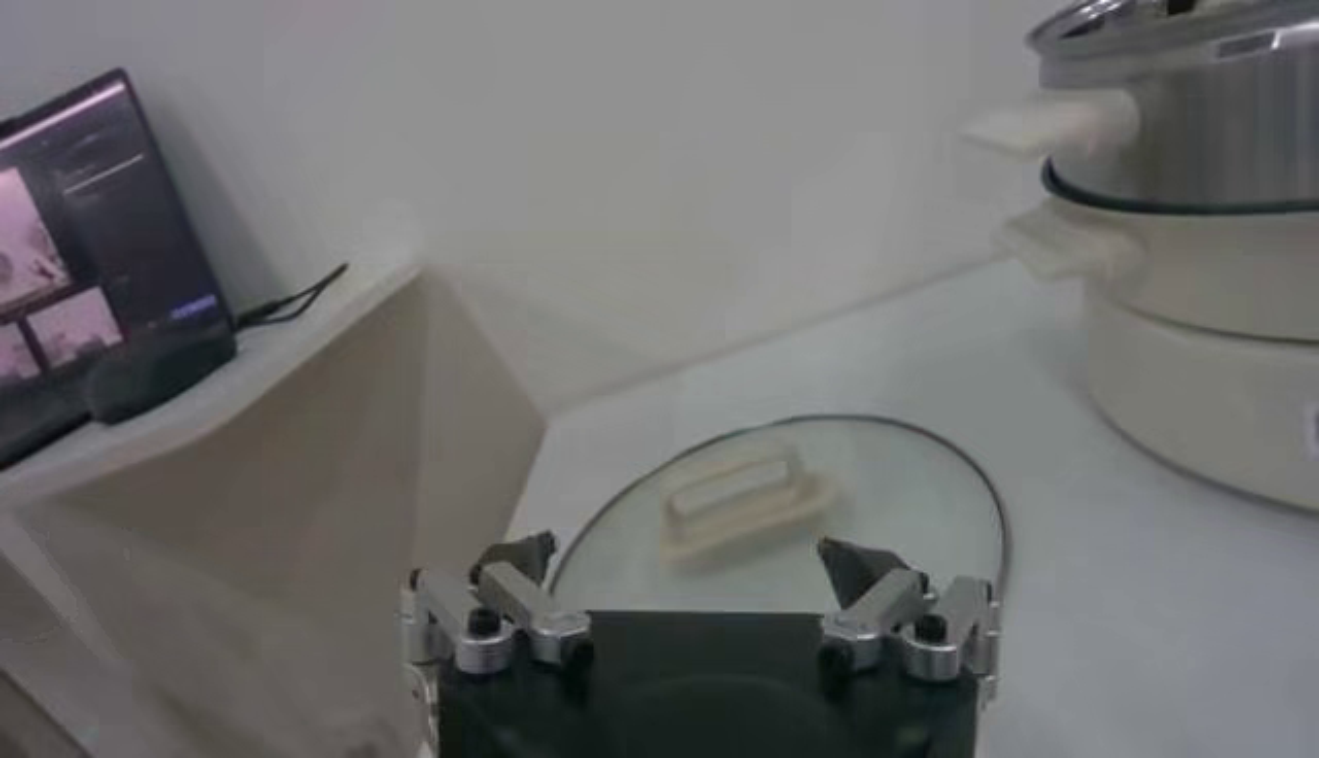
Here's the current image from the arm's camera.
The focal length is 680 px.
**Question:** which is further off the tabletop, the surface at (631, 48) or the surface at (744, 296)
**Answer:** The surface at (631, 48)

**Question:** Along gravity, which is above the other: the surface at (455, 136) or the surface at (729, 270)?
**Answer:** The surface at (455, 136)

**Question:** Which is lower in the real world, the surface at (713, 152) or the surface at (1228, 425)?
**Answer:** The surface at (1228, 425)

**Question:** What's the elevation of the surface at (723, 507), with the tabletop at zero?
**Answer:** Approx. 0.04 m

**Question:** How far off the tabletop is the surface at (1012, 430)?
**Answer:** Approx. 0.00 m

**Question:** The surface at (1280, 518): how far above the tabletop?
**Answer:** Approx. 0.00 m

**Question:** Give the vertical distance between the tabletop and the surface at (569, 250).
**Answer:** Approx. 0.15 m

